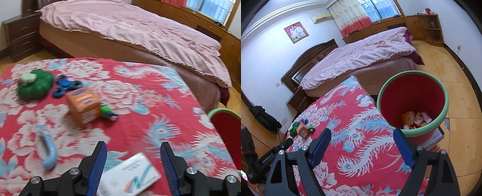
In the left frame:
(1) At what distance from the camera does the white card box located at x=129, y=182 appear?
Solution: 6.2 inches
(2) Could you check which is nearer to the camera, the spot at pixel x=128, y=57 or the floral cloth located at x=137, y=95?
Solution: the floral cloth located at x=137, y=95
(3) The spot at pixel x=227, y=144 — depth?
Solution: 16.0 inches
